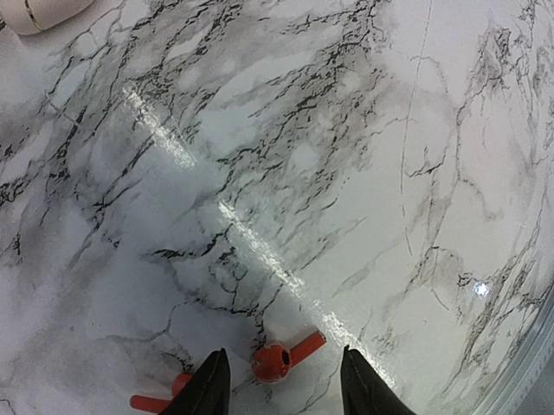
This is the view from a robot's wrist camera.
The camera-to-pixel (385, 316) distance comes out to 13 cm.
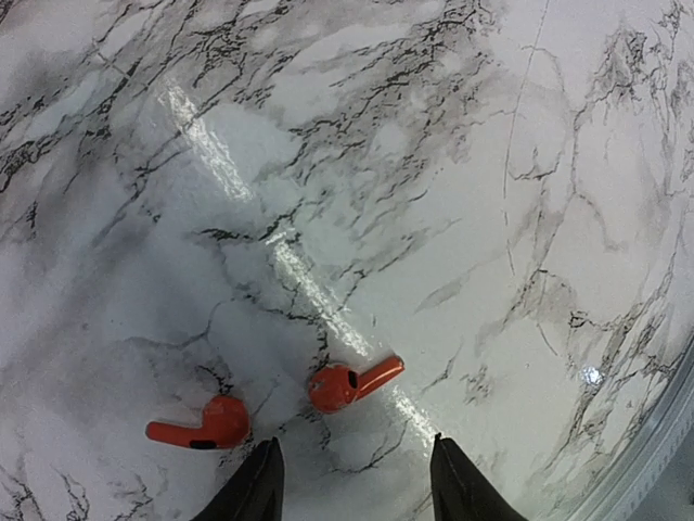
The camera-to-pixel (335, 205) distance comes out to 11 cm.
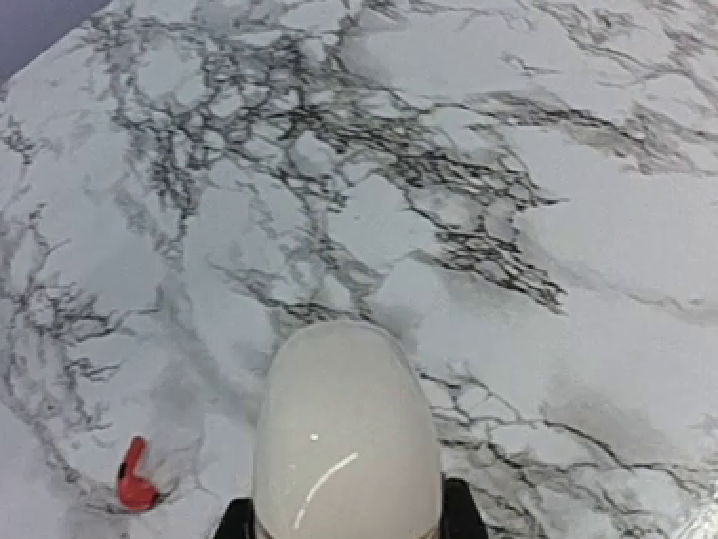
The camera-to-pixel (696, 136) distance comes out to 28 cm.
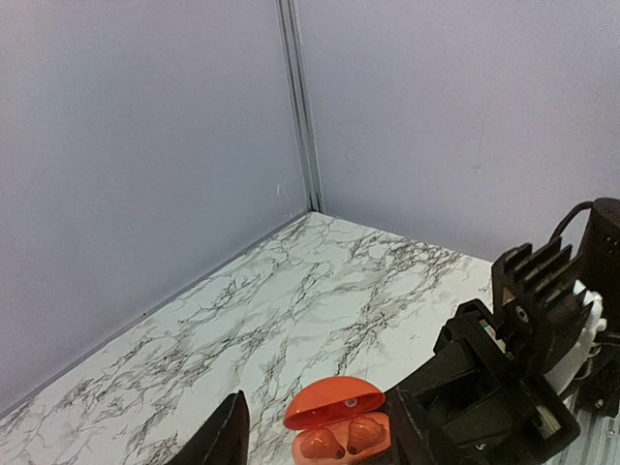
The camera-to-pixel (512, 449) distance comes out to 12 cm.
